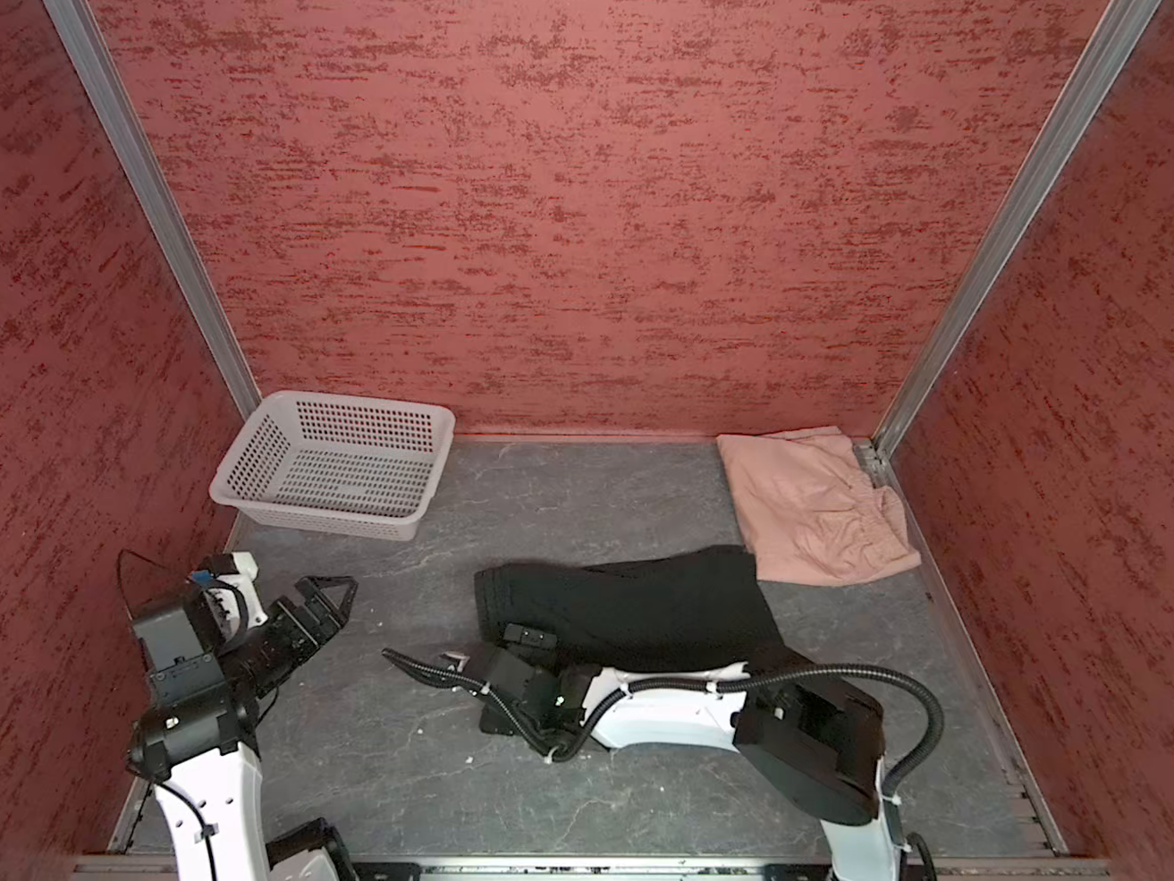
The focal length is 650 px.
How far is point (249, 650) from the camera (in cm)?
62.1
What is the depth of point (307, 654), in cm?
65.6
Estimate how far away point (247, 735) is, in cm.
51.0
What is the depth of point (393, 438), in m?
1.183
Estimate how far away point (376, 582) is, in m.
1.035
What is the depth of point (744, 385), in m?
1.170
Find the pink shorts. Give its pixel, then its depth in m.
(809, 512), 1.102 m
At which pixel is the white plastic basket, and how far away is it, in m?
(360, 465), 1.188 m
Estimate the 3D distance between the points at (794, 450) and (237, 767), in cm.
100.4
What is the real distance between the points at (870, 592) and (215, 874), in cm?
94.8
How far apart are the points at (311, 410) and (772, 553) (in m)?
0.839
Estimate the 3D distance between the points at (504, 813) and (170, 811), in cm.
44.9
